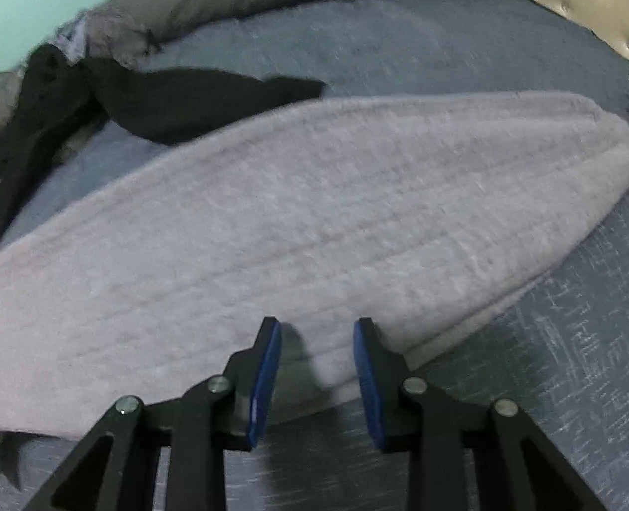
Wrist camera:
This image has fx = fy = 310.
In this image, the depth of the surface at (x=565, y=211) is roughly 14.9 cm.
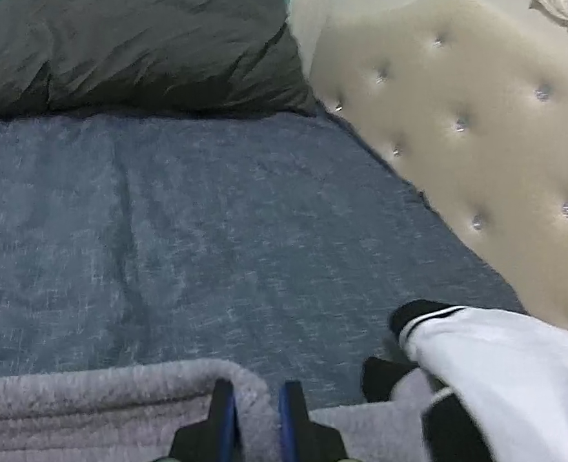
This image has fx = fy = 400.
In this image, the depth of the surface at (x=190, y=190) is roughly 48.1 cm.
